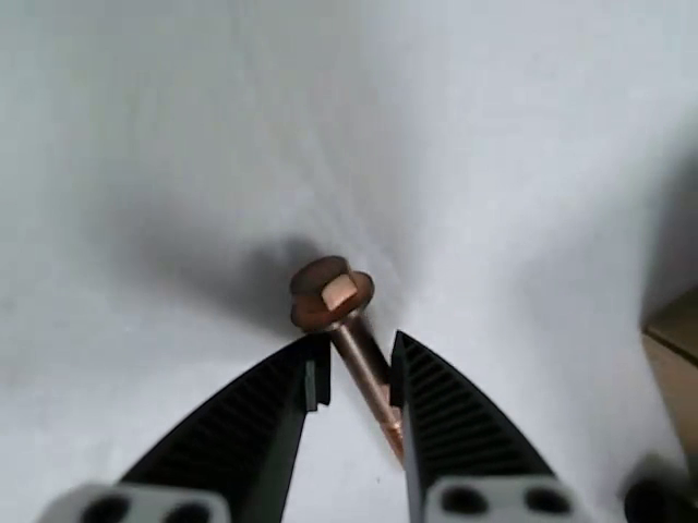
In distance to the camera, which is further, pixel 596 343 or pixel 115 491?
pixel 596 343

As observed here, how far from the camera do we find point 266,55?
0.106m

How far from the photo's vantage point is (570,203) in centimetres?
13.3

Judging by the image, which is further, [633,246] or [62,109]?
[633,246]

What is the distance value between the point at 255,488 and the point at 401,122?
8.4cm

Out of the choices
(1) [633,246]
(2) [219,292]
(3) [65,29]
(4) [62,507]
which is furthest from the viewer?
(1) [633,246]

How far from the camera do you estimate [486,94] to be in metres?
0.119

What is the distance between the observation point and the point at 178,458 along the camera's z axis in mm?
84

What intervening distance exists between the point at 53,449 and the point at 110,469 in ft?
0.047

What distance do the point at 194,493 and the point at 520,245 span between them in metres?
0.099

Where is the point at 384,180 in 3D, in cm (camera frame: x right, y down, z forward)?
(0.9, -2.0, 12.0)

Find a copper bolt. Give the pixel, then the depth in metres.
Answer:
(333, 293), 0.113 metres

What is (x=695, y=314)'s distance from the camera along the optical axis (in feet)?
0.452

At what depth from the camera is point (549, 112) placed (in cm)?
12.4

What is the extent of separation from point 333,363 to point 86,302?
61mm

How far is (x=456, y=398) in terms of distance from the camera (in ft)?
0.330

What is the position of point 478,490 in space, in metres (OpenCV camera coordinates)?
(0.020, 0.035, 0.075)

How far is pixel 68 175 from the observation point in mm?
105
